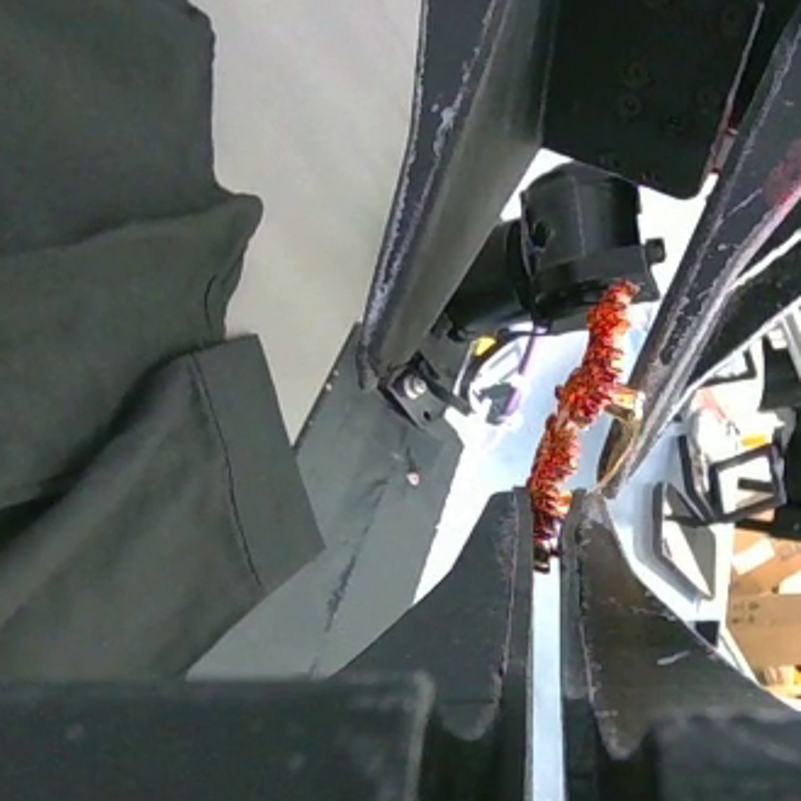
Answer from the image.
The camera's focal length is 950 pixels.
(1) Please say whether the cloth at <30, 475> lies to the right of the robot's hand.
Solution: No.
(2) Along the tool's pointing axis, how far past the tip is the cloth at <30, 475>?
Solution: Around 4.2 in.
